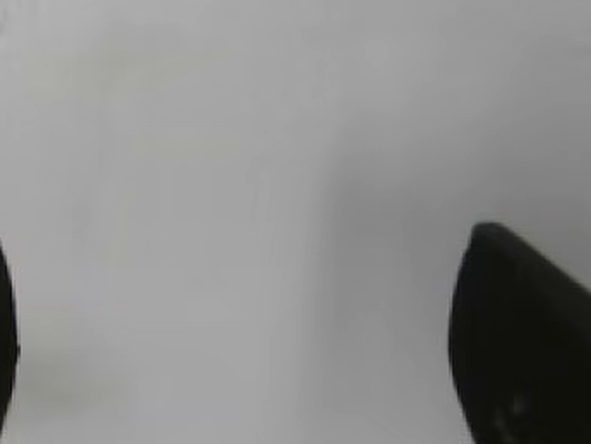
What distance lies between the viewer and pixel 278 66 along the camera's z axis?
364 mm

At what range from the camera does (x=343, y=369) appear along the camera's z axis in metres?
0.381

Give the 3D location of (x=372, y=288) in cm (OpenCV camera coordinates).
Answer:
(3.3, 2.9, 37.7)

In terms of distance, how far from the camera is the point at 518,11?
36.6 cm

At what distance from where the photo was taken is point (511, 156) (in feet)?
1.224

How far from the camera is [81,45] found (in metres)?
0.359

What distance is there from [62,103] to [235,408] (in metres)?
0.154

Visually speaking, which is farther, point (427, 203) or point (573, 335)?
point (427, 203)

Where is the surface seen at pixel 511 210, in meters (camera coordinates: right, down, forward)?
(0.094, -0.006, 0.376)

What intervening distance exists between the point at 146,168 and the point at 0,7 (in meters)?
0.096

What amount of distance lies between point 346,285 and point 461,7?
5.17 inches

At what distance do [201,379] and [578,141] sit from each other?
0.638ft

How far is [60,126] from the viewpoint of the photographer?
14.29 inches

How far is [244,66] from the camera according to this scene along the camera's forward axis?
36.3 cm

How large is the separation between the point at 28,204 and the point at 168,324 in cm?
8.1

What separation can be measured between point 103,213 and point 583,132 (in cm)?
21.2

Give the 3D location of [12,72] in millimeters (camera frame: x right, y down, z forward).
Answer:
(-124, -65, 360)

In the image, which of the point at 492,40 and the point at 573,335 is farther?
the point at 492,40

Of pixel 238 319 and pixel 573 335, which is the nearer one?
pixel 573 335

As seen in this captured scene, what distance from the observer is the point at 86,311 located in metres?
0.373

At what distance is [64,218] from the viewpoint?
14.48 inches
